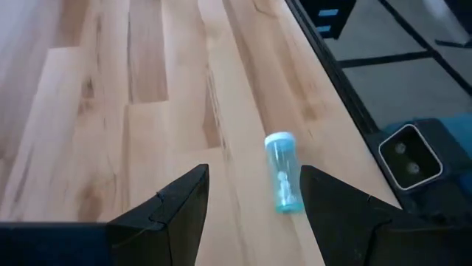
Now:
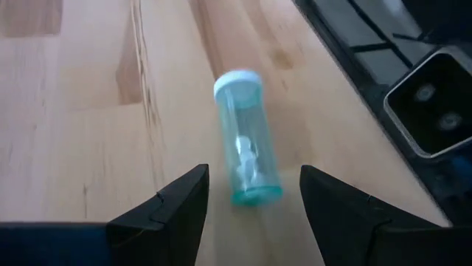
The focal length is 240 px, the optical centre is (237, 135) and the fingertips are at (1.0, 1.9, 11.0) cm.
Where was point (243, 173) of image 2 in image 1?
[282, 194]
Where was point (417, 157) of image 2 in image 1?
[397, 189]
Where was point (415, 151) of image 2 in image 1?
[396, 185]
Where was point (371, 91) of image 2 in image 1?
[372, 138]
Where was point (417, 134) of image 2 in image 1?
[397, 174]
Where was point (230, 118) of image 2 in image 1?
[275, 161]
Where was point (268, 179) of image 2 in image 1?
[296, 198]
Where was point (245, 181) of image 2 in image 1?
[284, 199]
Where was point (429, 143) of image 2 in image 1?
[404, 180]
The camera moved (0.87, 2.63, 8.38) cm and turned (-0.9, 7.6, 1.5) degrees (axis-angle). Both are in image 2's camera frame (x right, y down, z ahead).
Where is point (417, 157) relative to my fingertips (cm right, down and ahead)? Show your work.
Same point in image 1: (397, 189)
Lens distortion: small
With the camera's turn undone = (397, 189) rotated by (0.9, -7.6, -1.5) degrees = (355, 178)
Parallax in x = 355 - 417 = -62 px
Pixels from centre = 355 - 237 = 118 px
Depth = (focal length × move right - pixels from centre × move ahead) / parallax = (240 × 0.87 - 118 × 8.38) / (-62) = (208.8 - 988.84) / (-62) = -780.04 / (-62) = 12.6 cm
Right of the camera ≈ 9.6 cm
Down from the camera ≈ 1.2 cm
From the fingertips = (right, down, depth) - fingertips = (9.6, 1.2, 12.6) - (1.0, 1.9, 11.0) = (8.6, -0.7, 1.6) cm
Between the fingers? no
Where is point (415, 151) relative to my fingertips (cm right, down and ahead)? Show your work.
Same point in image 1: (396, 185)
Lens distortion: small
With the camera's turn undone = (396, 185) rotated by (0.9, -7.6, -1.5) degrees = (354, 174)
Parallax in x = 354 - 415 = -61 px
Pixels from centre = 354 - 237 = 117 px
Depth = (focal length × move right - pixels from centre × move ahead) / parallax = (240 × 0.87 - 117 × 8.38) / (-61) = (208.8 - 980.46) / (-61) = -771.66 / (-61) = 12.7 cm
Right of the camera ≈ 9.6 cm
Down from the camera ≈ 0.9 cm
From the fingertips = (right, down, depth) - fingertips = (9.6, 0.9, 12.7) - (1.0, 1.9, 11.0) = (8.6, -1.0, 1.7) cm
Between the fingers? no
